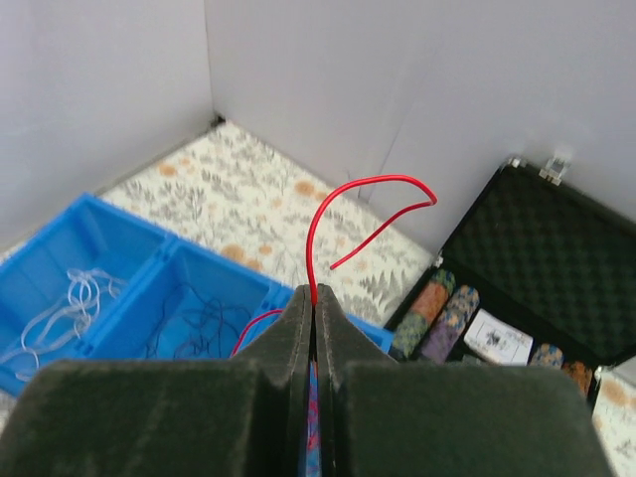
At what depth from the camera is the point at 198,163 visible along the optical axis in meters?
0.749

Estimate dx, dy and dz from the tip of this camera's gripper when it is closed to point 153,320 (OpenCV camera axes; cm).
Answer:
(-21.7, 8.4, 36.6)

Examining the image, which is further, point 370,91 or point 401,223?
point 401,223

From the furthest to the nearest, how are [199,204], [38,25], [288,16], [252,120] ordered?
[252,120]
[199,204]
[288,16]
[38,25]

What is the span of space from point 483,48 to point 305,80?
29.4cm

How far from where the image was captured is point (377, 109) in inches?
24.30

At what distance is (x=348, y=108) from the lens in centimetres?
64.7

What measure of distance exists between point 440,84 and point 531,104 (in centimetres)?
11.9

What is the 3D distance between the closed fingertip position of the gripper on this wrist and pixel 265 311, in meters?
0.334

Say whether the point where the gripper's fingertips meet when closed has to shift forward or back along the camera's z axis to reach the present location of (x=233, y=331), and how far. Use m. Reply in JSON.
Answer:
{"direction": "forward", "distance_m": 0.406}

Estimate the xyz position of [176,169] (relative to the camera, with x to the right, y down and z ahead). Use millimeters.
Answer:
(-267, -138, 732)

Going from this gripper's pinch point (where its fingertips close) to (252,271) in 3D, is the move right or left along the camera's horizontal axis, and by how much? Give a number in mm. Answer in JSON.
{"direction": "left", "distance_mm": 82}

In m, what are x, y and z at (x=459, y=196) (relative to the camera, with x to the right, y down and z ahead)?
(0.226, -0.075, 0.624)

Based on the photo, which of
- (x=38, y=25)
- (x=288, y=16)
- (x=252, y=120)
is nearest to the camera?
(x=38, y=25)

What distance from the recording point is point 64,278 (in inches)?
21.47

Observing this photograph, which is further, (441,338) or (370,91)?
(370,91)

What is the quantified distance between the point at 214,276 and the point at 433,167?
0.376 meters

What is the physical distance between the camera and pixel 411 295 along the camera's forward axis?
60.9 centimetres

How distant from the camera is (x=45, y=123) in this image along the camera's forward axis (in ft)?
1.871

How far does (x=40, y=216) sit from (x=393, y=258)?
60.7cm

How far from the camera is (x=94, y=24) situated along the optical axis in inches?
21.53

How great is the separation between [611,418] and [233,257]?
0.628 m

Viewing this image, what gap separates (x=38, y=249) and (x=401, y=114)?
533 millimetres

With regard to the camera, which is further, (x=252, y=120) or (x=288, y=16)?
(x=252, y=120)

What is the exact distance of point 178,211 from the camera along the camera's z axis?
0.675 meters

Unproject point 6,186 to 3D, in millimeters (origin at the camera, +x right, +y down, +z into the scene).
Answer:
(-466, -84, 577)

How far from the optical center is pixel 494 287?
626 millimetres
